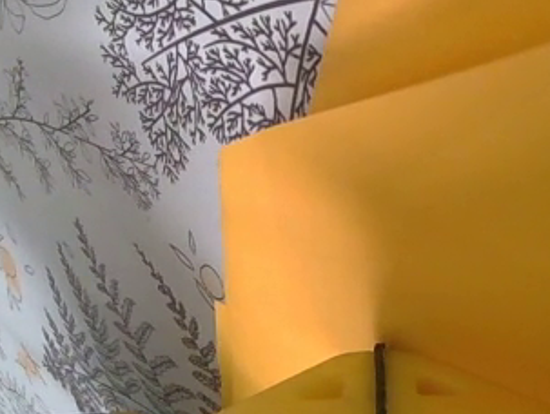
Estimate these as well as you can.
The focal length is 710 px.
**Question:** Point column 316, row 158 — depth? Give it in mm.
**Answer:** 86 mm, roughly.

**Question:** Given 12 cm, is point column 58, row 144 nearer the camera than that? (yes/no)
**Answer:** no

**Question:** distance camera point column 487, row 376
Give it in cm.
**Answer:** Somewhere near 8.0 cm.

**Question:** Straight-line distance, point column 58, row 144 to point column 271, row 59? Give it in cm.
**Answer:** Somewhere around 8.8 cm.

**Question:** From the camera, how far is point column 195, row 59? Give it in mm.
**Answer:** Around 116 mm.

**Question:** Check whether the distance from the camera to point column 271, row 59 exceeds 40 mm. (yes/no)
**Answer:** yes

